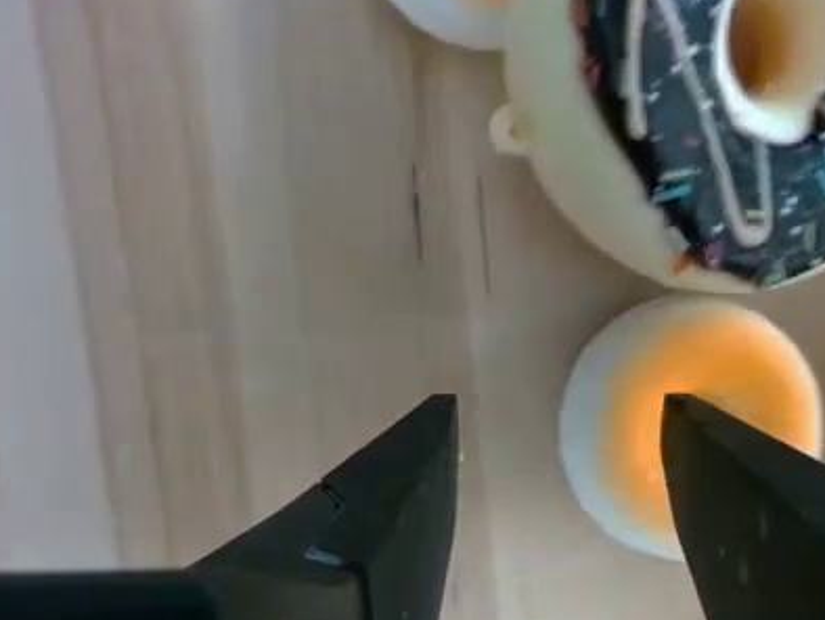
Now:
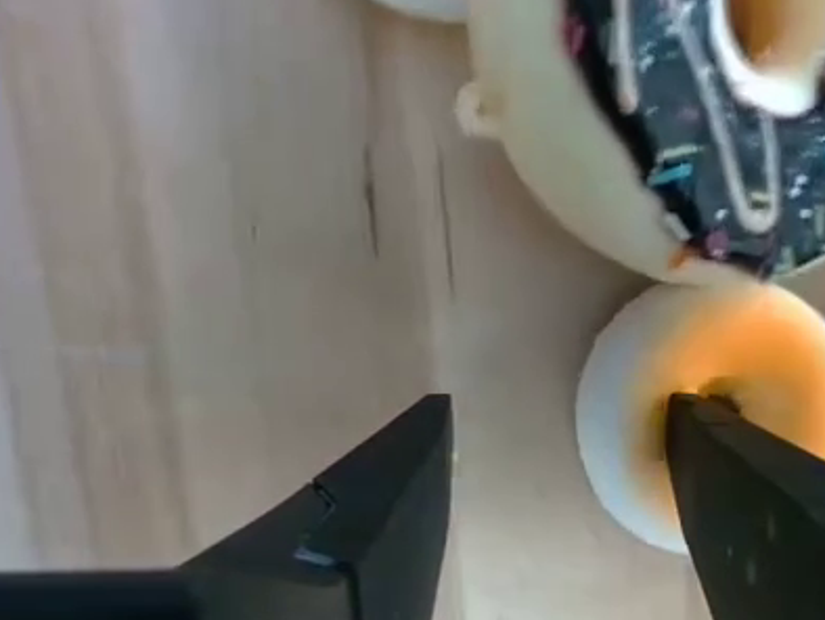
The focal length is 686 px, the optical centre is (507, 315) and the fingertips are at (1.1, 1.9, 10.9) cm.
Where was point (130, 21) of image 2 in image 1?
[206, 38]
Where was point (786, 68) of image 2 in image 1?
[783, 101]
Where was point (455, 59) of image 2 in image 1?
[493, 84]
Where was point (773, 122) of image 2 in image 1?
[768, 149]
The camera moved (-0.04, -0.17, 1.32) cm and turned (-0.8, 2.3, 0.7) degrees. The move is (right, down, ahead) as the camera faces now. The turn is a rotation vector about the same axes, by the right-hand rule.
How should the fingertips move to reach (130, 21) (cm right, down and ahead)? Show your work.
In image 1: (206, 38)
Lens distortion: small
With the camera's turn undone = (206, 38) rotated by (0.8, -2.3, -0.7) degrees = (167, 25)
Shift in x = 167 − 130 = 37 px
Pixels from centre = 167 − 507 = -340 px
Depth = (focal length × move right − pixels from centre × move ahead) ÷ shift = (686 × (-0.04) − (-340) × 1.32) ÷ 37 = (-27.44 − (-448.8)) ÷ 37 = 421.36 ÷ 37 = 11.4 cm
Right of the camera = (x − centre x) × depth ÷ focal length = (130 − 507) × 11.4 ÷ 686 = -6.3 cm
Down from the camera = (y − centre y) × depth ÷ focal length = (21 − 315) × 11.4 ÷ 686 = -4.9 cm
Offset = (right, down, depth) − fingertips = (-6.3, -4.9, 11.4) − (1.1, 1.9, 10.9) = (-7.4, -6.8, 0.5) cm
Between the fingers? no
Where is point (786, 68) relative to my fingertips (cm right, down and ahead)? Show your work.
In image 1: (783, 101)
Lens distortion: small
With the camera's turn undone = (783, 101) rotated by (0.8, -2.3, -0.7) degrees = (750, 91)
Shift in x = 750 − 786 = -36 px
Pixels from centre = 750 − 507 = 243 px
Depth = (focal length × move right − pixels from centre × move ahead) ÷ shift = (686 × (-0.04) − 243 × 1.32) ÷ (-36) = (-27.44 − 320.76) ÷ (-36) = -348.2 ÷ (-36) = 9.7 cm
Right of the camera = (x − centre x) × depth ÷ focal length = (786 − 507) × 9.7 ÷ 686 = 3.9 cm
Down from the camera = (y − centre y) × depth ÷ focal length = (68 − 315) × 9.7 ÷ 686 = -3.5 cm
Offset = (right, down, depth) − fingertips = (3.9, -3.5, 9.7) − (1.1, 1.9, 10.9) = (2.8, -5.4, -1.2) cm
Between the fingers? no
